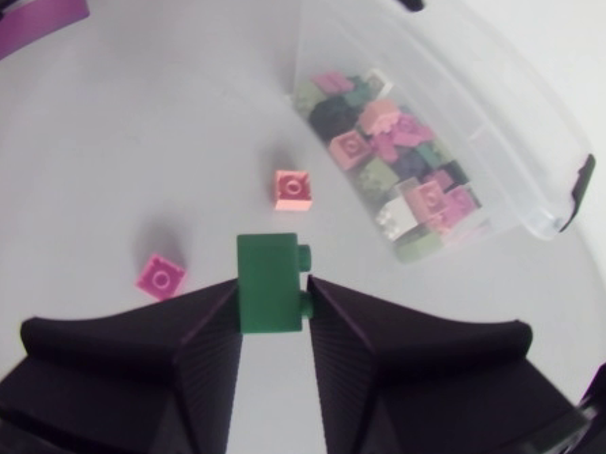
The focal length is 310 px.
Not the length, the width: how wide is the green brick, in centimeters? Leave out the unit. 2.0
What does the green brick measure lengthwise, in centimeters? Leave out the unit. 3.2
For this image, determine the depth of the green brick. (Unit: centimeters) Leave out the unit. 9.7
